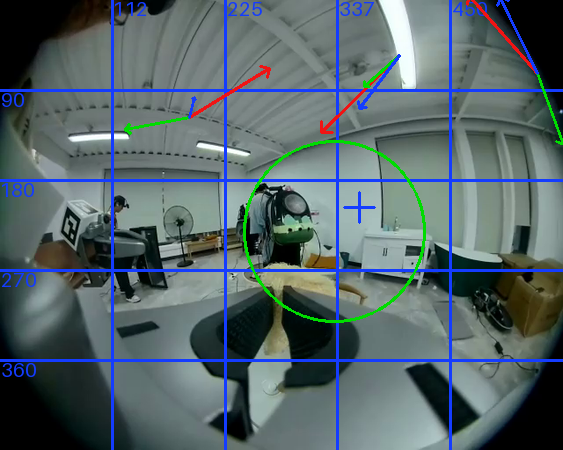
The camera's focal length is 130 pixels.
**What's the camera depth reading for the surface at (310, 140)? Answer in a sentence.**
The surface at (310, 140) appears at a camera distance of 2.75 meters.

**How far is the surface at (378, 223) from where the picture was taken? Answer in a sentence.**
Seen from the camera, the surface at (378, 223) lies at a depth of 2.16 meters.

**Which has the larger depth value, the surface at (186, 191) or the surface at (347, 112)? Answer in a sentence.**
For the surface at (186, 191) versus the surface at (347, 112), the deeper object is the surface at (186, 191).

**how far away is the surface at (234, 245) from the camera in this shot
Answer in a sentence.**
From the viewpoint of this photo, the surface at (234, 245) is 4.20 meters away.

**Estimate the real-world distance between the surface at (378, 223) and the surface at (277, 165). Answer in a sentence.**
The straight-line distance between the surface at (378, 223) and the surface at (277, 165) is 3.01 meters.

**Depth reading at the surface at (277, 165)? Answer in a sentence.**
The camera is separated from the surface at (277, 165) by 3.72 meters.

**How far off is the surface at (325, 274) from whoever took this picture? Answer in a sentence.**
The distance between the camera and the surface at (325, 274) comes out to 1.95 meters.

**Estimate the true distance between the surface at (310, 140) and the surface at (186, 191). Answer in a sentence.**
The Euclidean distance from the surface at (310, 140) to the surface at (186, 191) measures 3.77 meters.

